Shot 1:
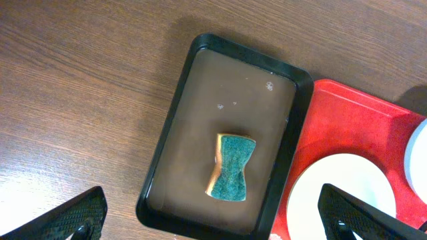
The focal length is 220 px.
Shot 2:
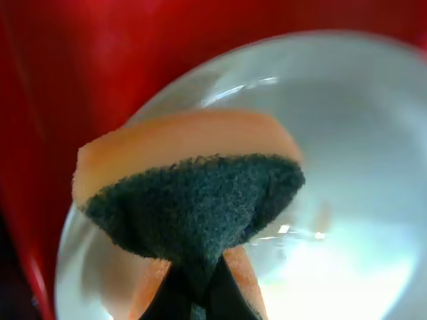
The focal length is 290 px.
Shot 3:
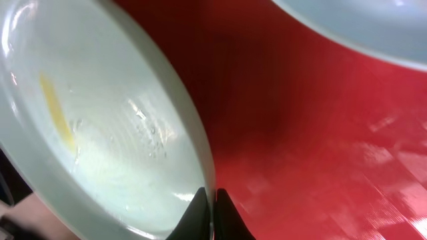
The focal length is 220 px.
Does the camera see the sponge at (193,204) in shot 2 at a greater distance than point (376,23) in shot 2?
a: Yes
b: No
b

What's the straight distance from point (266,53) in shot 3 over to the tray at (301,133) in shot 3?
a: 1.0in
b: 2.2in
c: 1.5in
c

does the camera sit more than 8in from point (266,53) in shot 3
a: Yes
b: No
b

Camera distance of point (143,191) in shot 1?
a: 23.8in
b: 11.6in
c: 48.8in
b

